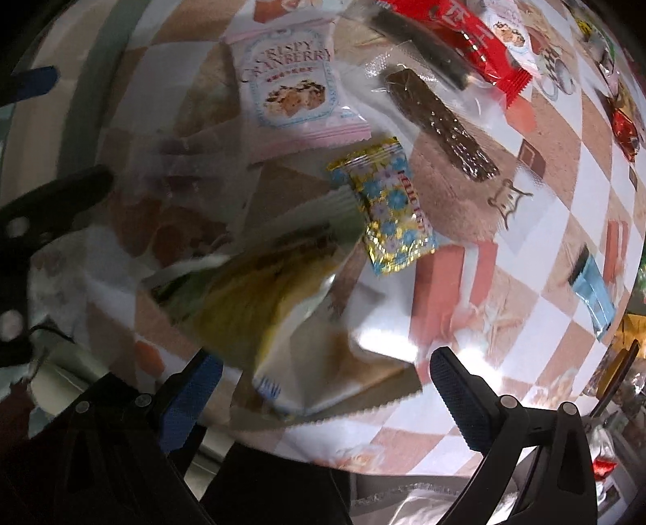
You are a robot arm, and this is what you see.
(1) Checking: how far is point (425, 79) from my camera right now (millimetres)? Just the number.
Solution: 91
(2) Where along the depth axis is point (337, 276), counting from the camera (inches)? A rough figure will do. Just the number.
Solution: 5
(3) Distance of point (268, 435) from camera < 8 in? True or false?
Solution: True.
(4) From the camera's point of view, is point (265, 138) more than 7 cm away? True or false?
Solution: True.
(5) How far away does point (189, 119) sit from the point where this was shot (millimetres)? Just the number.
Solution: 99
